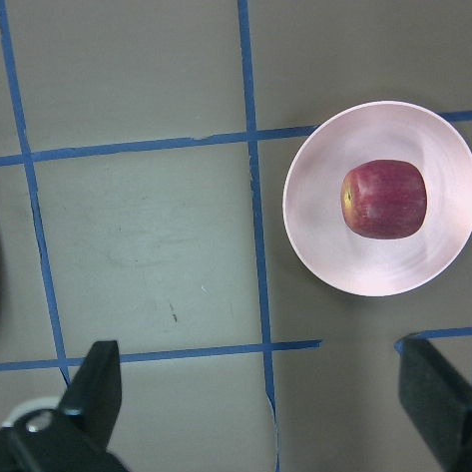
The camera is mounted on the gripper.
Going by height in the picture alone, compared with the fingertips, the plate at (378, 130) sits higher.
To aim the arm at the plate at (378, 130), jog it 13 centimetres right and 8 centimetres up.
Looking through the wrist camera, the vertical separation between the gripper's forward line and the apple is 3 centimetres up.
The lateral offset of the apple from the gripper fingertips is 12 centimetres right.
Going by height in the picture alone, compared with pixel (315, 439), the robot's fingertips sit higher.
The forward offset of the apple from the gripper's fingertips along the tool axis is 27 centimetres.
